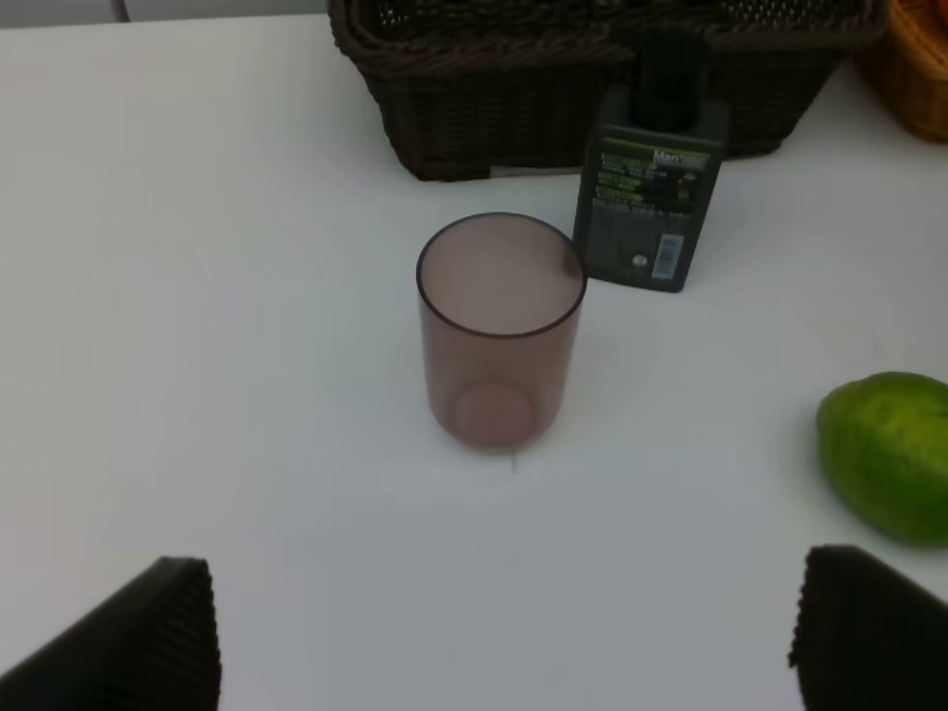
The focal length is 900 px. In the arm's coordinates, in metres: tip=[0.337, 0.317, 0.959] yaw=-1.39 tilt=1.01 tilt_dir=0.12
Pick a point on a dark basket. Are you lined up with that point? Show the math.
Dark basket: pixel (482, 85)
Going straight down, the gripper lands: below the picture
Offset right in the picture ~ 0.017 m
Offset up in the picture ~ 0.334 m
Picture right, in the arm's axes = (cos(yaw), sin(yaw)) = (cos(-1.39), sin(-1.39)) = (0.180, -0.984)
Picture up, in the arm's axes = (-sin(yaw), cos(yaw)) = (0.984, 0.180)
Move = offset right * picture right + offset up * picture up = 0.017 * (0.180, -0.984) + 0.334 * (0.984, 0.180) = (0.332, 0.043) m
Target = tip + move = (0.337, 0.317) + (0.332, 0.043) = (0.669, 0.360) m
Length of the move = sqrt(0.332**2 + 0.043**2) = 0.335 m
Lined up (within 0.02 m)? 0.335 >= 0.02, so no
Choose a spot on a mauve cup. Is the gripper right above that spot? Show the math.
Mauve cup: pixel (501, 277)
Going straight down, the gripper lands: below the picture
Offset right in the picture ~ 0.024 m
Offset up in the picture ~ 0.204 m
Picture right, in the arm's axes = (cos(yaw), sin(yaw)) = (cos(-1.39), sin(-1.39)) = (0.180, -0.984)
Picture up, in the arm's axes = (-sin(yaw), cos(yaw)) = (0.984, 0.180)
Move = offset right * picture right + offset up * picture up = 0.024 * (0.180, -0.984) + 0.204 * (0.984, 0.180) = (0.205, 0.013) m
Target = tip + move = (0.337, 0.317) + (0.205, 0.013) = (0.542, 0.330) m
Length of the move = sqrt(0.205**2 + 0.013**2) = 0.205 m
Lined up (within 0.02 m)? 0.205 >= 0.02, so no
